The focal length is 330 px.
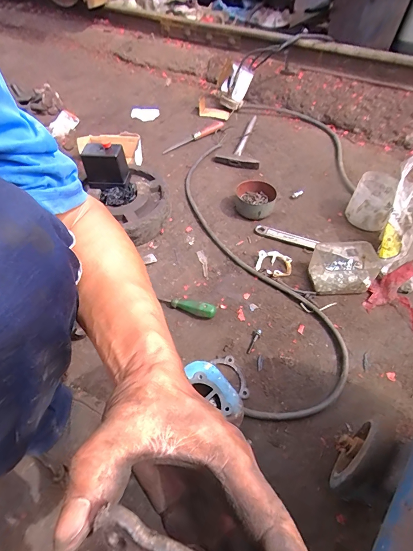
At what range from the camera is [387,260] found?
0.686 metres

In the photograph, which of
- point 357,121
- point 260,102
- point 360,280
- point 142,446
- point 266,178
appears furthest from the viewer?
point 260,102

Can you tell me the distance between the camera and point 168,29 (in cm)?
149.9

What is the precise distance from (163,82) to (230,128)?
488 mm

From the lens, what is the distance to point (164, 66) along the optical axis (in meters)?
1.411

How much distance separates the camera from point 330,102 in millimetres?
1173

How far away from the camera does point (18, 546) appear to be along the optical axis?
16.66 inches

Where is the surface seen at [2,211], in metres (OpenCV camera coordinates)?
(-0.109, -0.034, 0.174)

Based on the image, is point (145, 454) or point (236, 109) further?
point (236, 109)

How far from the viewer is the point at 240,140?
1.018 metres

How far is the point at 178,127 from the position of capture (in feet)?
3.652

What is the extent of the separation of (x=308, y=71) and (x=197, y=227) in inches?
38.26

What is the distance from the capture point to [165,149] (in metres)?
1.042

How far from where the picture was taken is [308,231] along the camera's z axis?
0.802m

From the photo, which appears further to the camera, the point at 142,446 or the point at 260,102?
the point at 260,102

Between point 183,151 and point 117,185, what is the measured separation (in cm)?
35.4

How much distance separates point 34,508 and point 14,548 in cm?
4.4

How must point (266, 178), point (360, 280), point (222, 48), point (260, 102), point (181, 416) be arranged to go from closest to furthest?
1. point (181, 416)
2. point (360, 280)
3. point (266, 178)
4. point (260, 102)
5. point (222, 48)

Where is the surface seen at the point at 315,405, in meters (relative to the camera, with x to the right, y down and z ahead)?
(0.180, 0.216, 0.540)

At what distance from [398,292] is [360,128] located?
64.8cm

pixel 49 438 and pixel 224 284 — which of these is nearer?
pixel 49 438

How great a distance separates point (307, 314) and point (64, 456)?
18.82 inches

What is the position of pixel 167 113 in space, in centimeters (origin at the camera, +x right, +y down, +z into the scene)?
(-13.8, -57.3, 115.4)
